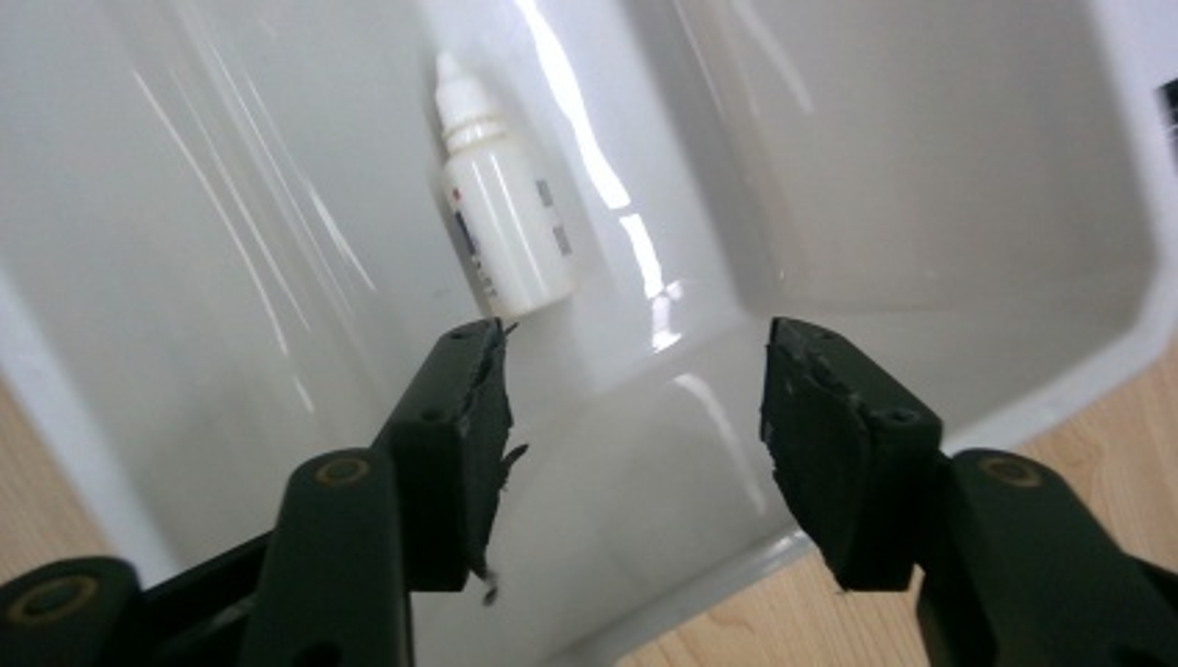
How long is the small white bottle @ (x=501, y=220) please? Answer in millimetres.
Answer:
Around 87 millimetres.
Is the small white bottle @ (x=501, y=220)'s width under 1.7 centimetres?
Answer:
No.
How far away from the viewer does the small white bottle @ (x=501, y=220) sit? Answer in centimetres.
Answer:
Around 18.2 centimetres.
